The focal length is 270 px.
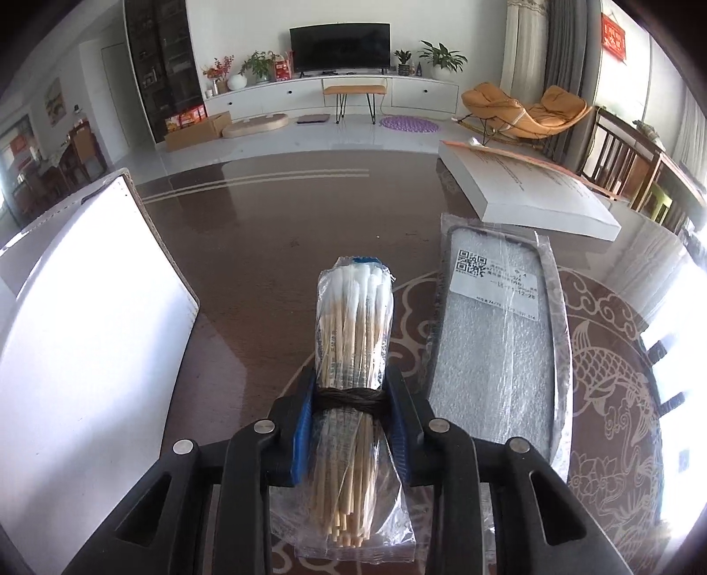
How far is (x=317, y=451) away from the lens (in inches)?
3.55

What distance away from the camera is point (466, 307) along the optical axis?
0.139 metres

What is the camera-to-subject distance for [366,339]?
105mm

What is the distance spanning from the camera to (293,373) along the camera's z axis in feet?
0.436

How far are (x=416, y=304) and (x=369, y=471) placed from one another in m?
0.097

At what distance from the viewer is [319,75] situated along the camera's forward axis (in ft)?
5.708

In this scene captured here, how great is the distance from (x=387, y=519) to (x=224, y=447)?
71 mm

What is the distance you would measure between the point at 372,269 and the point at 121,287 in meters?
0.115

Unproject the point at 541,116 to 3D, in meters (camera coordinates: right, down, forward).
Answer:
(1.307, -1.278, 1.122)

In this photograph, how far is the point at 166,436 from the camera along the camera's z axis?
111mm

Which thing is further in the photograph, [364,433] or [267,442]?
[364,433]

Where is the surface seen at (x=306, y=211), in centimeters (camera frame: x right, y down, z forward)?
(-3.3, -7.9, 21.3)

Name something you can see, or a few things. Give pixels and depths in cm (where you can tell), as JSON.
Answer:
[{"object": "QR label", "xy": [494, 285], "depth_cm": 14.5}, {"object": "table", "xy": [274, 239], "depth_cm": 19.5}, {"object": "open white box", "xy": [89, 331]}, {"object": "flat white carton", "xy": [530, 190], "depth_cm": 19.7}]

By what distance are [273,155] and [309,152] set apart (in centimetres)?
4.8

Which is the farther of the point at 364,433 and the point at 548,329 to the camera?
the point at 548,329

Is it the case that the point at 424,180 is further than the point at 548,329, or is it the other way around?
the point at 424,180

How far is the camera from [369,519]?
83 mm

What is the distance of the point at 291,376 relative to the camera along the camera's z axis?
0.132 m
